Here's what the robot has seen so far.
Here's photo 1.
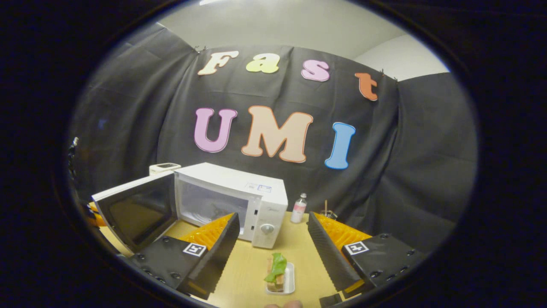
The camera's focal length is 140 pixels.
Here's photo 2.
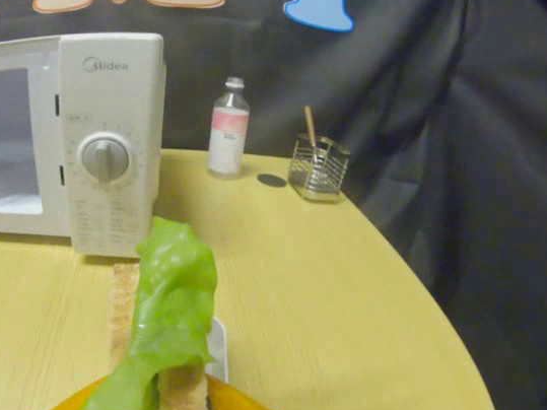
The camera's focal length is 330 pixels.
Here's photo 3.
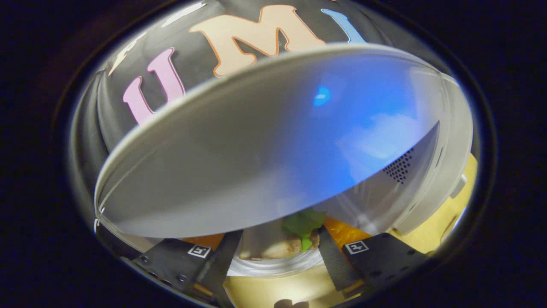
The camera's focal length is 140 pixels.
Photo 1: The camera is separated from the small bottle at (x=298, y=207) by 0.665 m.
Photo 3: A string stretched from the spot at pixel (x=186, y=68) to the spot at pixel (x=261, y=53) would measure 0.228 m.
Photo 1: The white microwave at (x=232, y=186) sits 0.432 m from the camera.
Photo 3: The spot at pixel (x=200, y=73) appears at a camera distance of 0.285 m.
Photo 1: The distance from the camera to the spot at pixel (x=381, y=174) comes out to 0.757 m.
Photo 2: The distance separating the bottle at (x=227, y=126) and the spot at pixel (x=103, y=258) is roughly 0.333 m.
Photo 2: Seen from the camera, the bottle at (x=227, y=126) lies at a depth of 0.544 m.
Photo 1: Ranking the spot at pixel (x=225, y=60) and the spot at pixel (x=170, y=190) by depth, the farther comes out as the spot at pixel (x=225, y=60).
